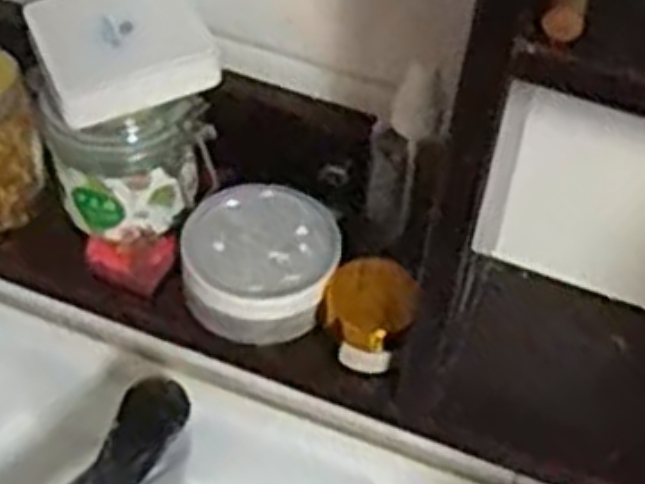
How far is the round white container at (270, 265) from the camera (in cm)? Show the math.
Opposite edges: (179, 257), (341, 257)
Real size ~ 7.9 cm
Apparent size = 341 - 179 = 162 px
Focal length ~ 1210 px
Distance = focal length * real size / apparent size = 1210 * 7.9 / 162 = 59.0 cm
